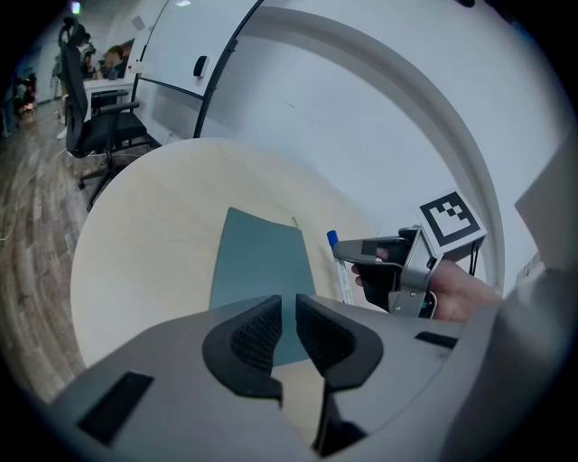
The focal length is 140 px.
the notebook at (x=257, y=263) camera distance = 20 centimeters.
the spot at pixel (x=264, y=156) vs the spot at pixel (x=338, y=253) closest = The spot at pixel (x=338, y=253).
distance camera to the spot at pixel (x=172, y=226) = 17 centimeters.
